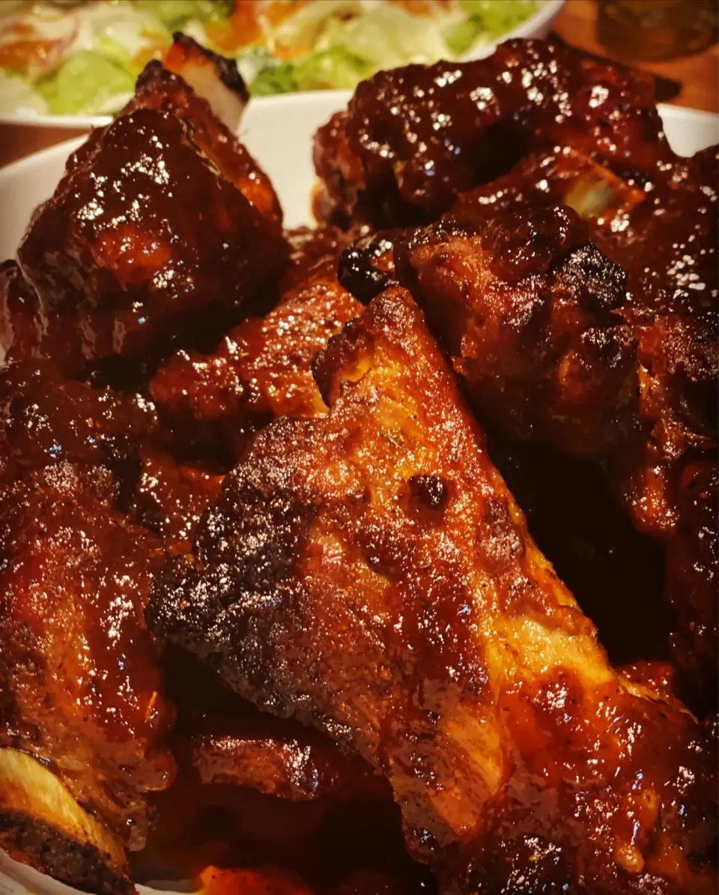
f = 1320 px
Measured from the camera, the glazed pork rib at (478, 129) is 321mm away.
